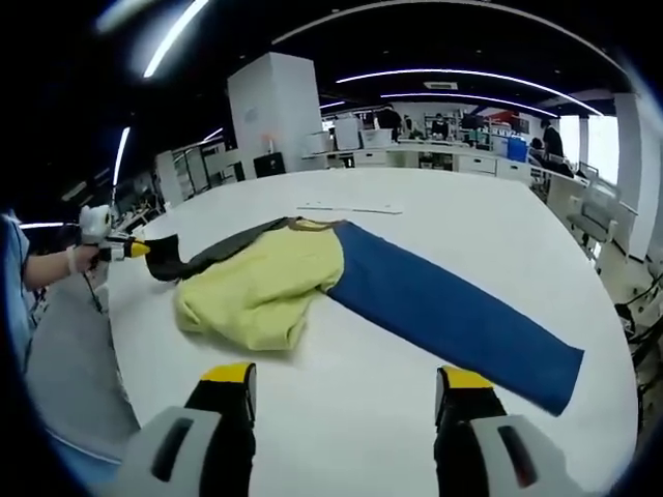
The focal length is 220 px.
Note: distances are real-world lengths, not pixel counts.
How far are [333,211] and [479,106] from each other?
265.96 inches

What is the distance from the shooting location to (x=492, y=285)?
0.232 m

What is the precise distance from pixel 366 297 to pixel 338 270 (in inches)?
2.24

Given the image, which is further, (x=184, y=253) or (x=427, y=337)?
(x=184, y=253)

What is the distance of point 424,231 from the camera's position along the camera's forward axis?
0.377 m

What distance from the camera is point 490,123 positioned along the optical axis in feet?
12.217

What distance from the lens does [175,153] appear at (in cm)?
416.0

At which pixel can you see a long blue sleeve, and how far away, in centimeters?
(445, 311), 21.1 centimeters

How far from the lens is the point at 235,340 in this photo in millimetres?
200

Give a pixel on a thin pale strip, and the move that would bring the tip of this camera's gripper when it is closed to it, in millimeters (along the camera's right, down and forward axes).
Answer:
[347, 207], offset (0, -201, 407)

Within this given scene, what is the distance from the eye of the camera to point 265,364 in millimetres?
189

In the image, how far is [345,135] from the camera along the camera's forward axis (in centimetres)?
221.5

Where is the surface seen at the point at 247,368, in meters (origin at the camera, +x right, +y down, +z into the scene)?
(-0.045, 0.048, 0.088)

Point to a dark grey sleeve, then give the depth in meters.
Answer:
[207, 252], 0.411 meters

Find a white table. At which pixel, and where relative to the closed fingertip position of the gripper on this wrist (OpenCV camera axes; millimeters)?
[497,217], offset (339, -164, 270)

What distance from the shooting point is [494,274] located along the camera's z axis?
0.815ft

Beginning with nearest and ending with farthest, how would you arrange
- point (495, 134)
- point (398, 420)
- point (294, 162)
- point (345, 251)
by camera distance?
point (398, 420) < point (345, 251) < point (294, 162) < point (495, 134)

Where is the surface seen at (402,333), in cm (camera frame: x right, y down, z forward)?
(5.8, 6.6, 20.0)

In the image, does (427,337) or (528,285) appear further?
(528,285)

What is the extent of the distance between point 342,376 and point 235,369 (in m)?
0.111

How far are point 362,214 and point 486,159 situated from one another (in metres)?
2.006
